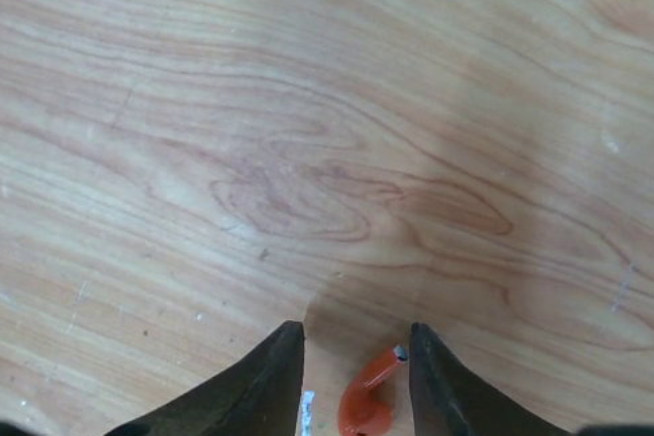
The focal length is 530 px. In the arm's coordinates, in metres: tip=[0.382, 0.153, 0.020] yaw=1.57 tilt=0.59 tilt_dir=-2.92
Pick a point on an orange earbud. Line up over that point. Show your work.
Orange earbud: pixel (365, 419)
Spot straight below the gripper: (358, 330)
Offset right in the picture ≈ 0.002 m
Offset up in the picture ≈ -0.026 m
Picture right, in the arm's axes = (cos(yaw), sin(yaw)) = (cos(1.57), sin(1.57)) = (0.001, 1.000)
Picture up, in the arm's axes = (-sin(yaw), cos(yaw)) = (-1.000, 0.001)
Move = offset right * picture right + offset up * picture up = 0.002 * (0.001, 1.000) + (-0.026) * (-1.000, 0.001) = (0.026, 0.002) m
New position = tip + move = (0.382, 0.153) + (0.026, 0.002) = (0.408, 0.155) m
Distance to move = sqrt(0.026^2 + 0.002^2) = 0.026 m
Lined up before the move (within 0.02 m)? 0.026 >= 0.02, so no
